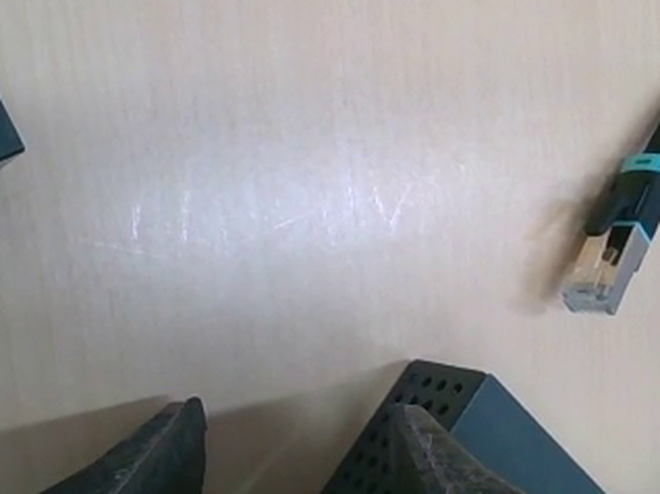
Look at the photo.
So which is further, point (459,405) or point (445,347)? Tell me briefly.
Of point (459,405) and point (445,347), the one farther from the camera is point (445,347).
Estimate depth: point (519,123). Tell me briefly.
The range from the camera to point (519,123) is 190 mm.
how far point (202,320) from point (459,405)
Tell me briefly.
A straight line from point (202,320) to point (459,405) would be 51 mm long.
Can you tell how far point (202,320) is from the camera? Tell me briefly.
Relative to the camera, point (202,320) sits at a depth of 151 mm.
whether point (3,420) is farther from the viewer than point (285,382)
No
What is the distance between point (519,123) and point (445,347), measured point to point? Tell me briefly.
The real-world distance between point (519,123) and point (445,347) is approximately 55 mm.
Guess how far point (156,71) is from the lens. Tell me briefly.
Relative to the camera, point (156,71) sits at a depth of 149 mm.
